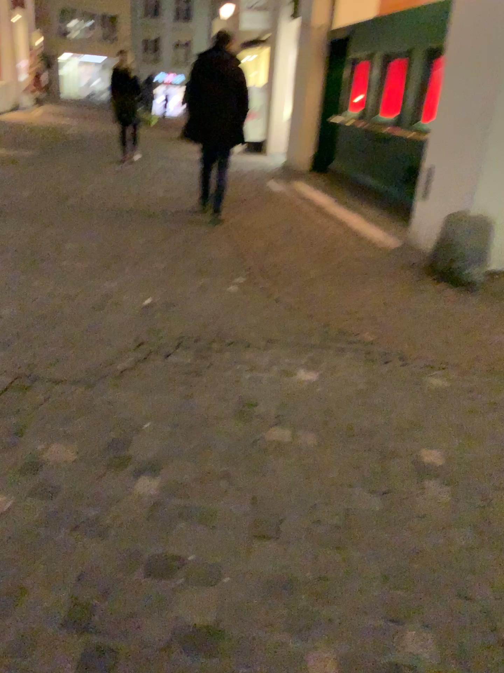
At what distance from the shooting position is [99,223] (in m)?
4.63

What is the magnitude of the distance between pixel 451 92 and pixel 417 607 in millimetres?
4315

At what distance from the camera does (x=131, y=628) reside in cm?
136

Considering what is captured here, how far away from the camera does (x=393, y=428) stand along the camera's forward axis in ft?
7.51

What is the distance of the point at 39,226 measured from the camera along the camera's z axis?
4.41 m

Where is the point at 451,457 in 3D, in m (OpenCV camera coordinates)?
(0.77, 0.49, 2.15)

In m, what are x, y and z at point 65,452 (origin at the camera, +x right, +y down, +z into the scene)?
(-0.64, 0.43, 1.94)

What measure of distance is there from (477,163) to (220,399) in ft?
10.6

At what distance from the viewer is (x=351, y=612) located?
4.80 ft

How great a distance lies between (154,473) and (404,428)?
1.04 m

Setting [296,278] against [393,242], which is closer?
[296,278]

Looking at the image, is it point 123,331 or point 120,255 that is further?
point 120,255

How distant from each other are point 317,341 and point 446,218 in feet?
6.76

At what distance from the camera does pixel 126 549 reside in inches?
62.0

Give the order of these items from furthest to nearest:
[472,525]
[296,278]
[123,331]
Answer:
[296,278] > [123,331] > [472,525]

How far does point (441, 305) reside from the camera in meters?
3.69

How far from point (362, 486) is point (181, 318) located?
151 cm

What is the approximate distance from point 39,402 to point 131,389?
367 mm

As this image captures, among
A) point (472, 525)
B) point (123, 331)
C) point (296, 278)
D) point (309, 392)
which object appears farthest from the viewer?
point (296, 278)

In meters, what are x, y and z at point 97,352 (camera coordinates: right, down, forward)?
(-0.72, 0.11, 2.62)

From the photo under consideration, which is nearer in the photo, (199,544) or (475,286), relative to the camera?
(199,544)

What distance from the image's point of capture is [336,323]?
127 inches

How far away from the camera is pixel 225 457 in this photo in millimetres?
2000
